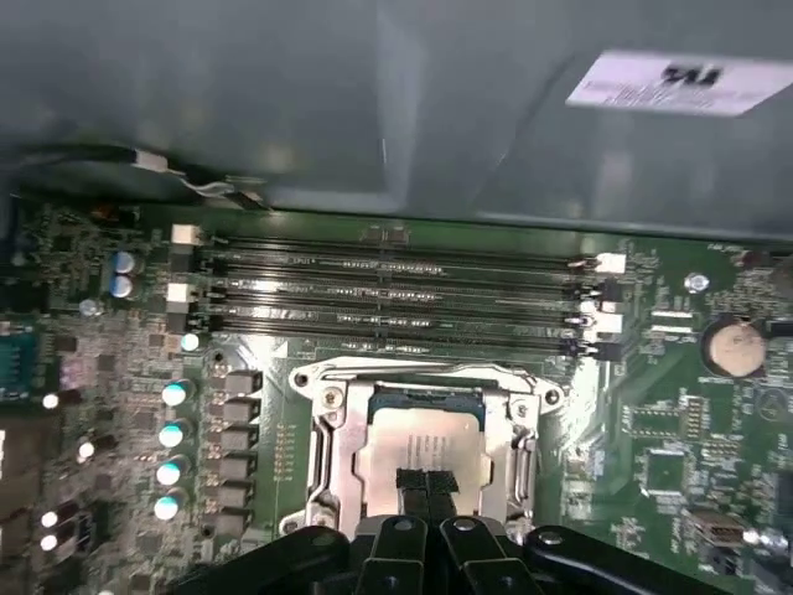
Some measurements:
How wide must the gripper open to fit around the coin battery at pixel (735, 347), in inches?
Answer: 0.8 inches
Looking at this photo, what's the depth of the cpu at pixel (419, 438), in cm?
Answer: 17.8 centimetres
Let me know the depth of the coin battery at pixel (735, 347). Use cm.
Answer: 18.0 centimetres
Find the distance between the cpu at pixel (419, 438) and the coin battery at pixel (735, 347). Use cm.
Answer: 12.2 centimetres
